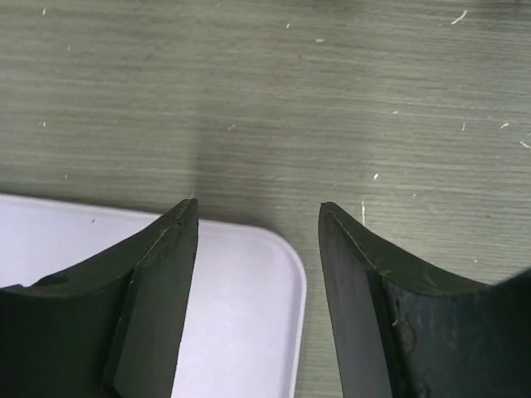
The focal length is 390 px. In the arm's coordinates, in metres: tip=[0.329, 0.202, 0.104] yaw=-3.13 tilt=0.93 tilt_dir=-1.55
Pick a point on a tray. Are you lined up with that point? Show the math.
Tray: at (7, 239)
Spot straight below the gripper: (261, 201)
Gap right in the picture ≈ -0.156 m
Gap up in the picture ≈ -0.023 m
Picture right, in the arm's axes = (cos(yaw), sin(yaw)) = (cos(-3.13), sin(-3.13)) = (-1.000, -0.012)
Picture up, in the arm's axes = (-sin(yaw), cos(yaw)) = (0.012, -1.000)
Move = gap right · picture right + gap up · picture up = -0.156 · (-1.000, -0.012) + (-0.023) · (0.012, -1.000) = (0.156, 0.025) m
Goal = tip + move = (0.329, 0.202) + (0.156, 0.025) = (0.485, 0.227) m
Length of the move = √(0.156² + 0.025²) = 0.158 m
Lined up (within 0.02 m)? 0.158 ≥ 0.02, so no
